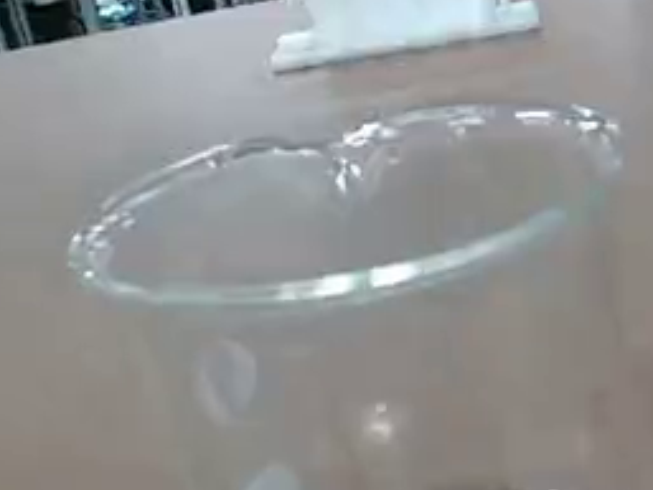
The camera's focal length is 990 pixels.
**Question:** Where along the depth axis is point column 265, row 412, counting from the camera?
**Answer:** It's about 18.0 cm away.

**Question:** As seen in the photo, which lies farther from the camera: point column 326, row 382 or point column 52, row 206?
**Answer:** Point column 52, row 206 is the farther one.

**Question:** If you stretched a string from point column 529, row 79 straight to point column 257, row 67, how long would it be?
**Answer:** 31.6 cm

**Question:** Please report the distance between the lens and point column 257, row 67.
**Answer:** Maybe 87.7 cm.

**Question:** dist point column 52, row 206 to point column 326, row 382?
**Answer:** I'd say 42.1 cm.

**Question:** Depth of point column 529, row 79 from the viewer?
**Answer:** It's 62.7 cm away.

